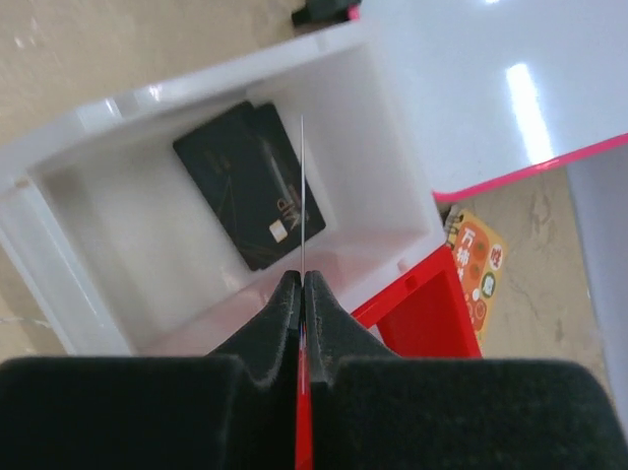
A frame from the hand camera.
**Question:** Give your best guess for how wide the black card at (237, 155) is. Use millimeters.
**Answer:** 60 mm

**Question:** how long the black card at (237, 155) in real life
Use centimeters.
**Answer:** 8.8 cm

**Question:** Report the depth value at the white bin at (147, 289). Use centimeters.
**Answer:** 22.9 cm

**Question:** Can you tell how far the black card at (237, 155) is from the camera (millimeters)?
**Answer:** 249 mm

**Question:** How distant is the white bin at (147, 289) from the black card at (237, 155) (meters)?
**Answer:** 0.087 m

